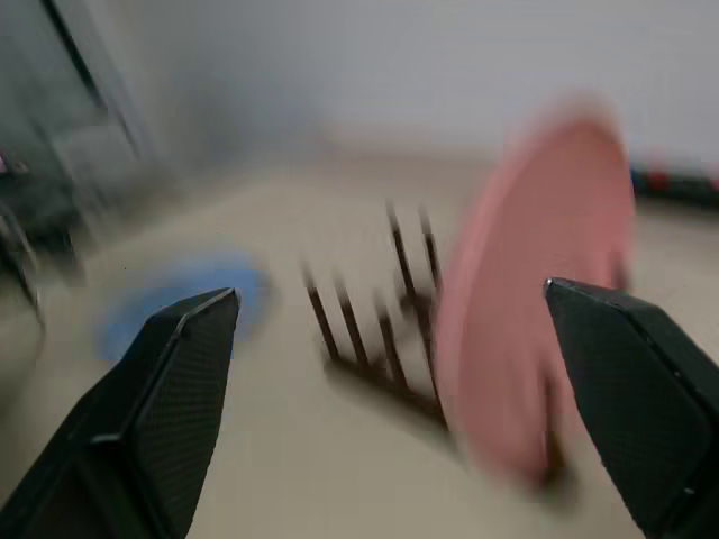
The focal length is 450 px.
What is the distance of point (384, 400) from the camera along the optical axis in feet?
1.163

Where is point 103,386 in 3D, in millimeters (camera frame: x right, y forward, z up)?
(-35, 62, -17)

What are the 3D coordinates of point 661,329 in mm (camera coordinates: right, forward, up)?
(49, 70, -10)

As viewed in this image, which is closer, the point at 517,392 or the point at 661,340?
the point at 661,340

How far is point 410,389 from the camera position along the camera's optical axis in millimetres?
349

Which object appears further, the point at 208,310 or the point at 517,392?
the point at 517,392

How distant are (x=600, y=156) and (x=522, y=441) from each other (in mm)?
164

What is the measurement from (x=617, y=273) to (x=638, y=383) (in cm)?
26.5

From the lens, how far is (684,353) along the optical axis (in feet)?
0.214

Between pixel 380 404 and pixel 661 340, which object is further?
pixel 380 404

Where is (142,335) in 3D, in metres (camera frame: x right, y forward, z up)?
(-0.035, 0.073, -0.011)

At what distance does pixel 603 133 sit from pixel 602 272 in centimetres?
9.1

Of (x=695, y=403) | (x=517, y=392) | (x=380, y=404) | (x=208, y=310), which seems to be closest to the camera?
(x=695, y=403)

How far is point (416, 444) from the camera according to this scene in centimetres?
31.4

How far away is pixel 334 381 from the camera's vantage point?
38.7 centimetres

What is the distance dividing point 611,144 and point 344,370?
0.261 m

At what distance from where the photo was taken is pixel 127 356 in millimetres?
68

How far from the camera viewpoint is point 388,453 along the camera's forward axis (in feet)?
1.026

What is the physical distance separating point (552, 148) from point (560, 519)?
20.4cm

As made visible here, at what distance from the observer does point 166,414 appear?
64 millimetres

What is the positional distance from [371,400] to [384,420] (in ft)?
0.080

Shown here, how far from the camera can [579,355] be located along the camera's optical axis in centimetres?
9.0

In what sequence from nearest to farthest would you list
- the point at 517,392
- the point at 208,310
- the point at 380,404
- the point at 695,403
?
the point at 695,403
the point at 208,310
the point at 517,392
the point at 380,404
